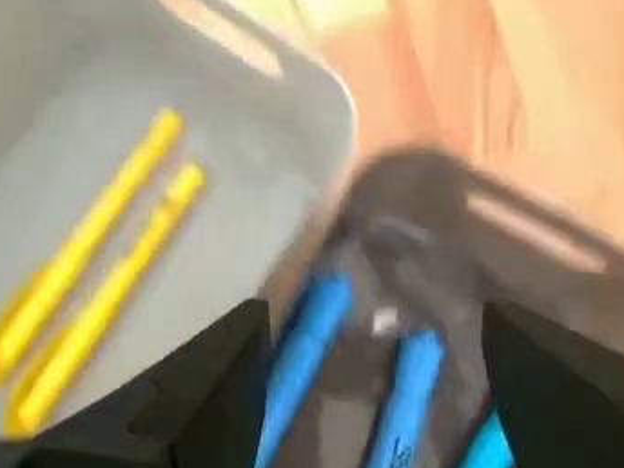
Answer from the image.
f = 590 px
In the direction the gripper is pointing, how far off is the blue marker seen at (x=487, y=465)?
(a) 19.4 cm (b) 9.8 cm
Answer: b
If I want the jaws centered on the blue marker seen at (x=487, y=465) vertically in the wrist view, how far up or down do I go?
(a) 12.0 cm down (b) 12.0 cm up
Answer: a
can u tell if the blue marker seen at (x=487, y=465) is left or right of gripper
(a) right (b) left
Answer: a
